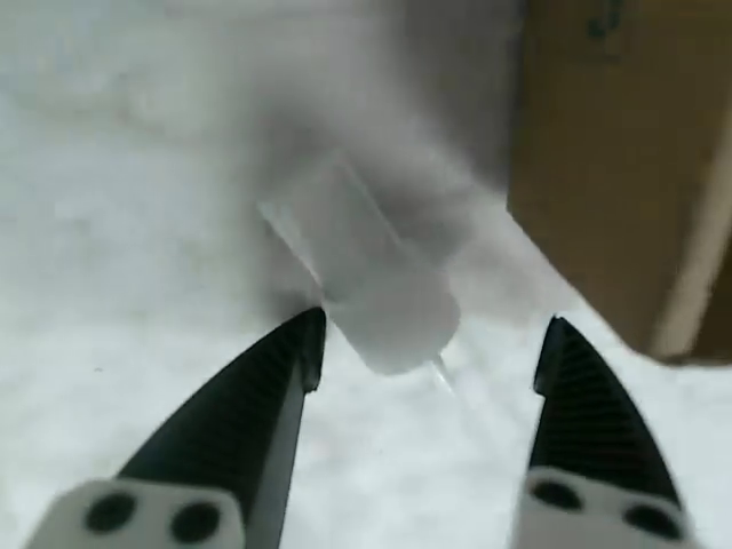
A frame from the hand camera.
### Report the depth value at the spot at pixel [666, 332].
7.3 cm.

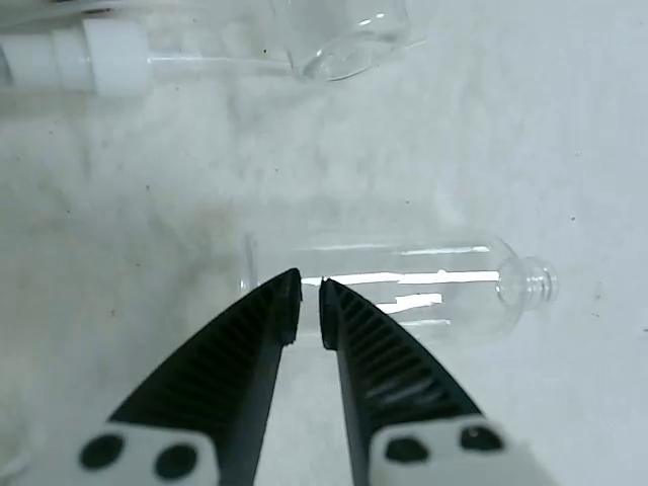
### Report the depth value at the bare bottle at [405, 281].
19.2 cm.

